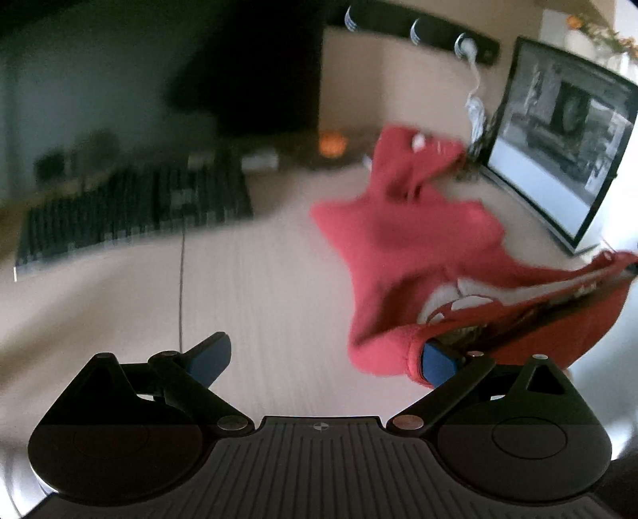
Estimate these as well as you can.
depth of the pale counter at (259, 280): 367 millimeters
foreground pick, pixel (522, 132) vs the black keyboard at (136, 212): the black keyboard at (136, 212)
the open laptop at (558, 140) depth beyond pixel (128, 344): 176 millimeters
camera depth of pixel (101, 226): 377 millimeters
farther from lens, pixel (443, 216) or pixel (165, 318): pixel (443, 216)
relative depth pixel (382, 60) wrt pixel (531, 275): 132 millimeters
the open laptop at (558, 140) → the pale counter at (259, 280) length: 670 millimeters
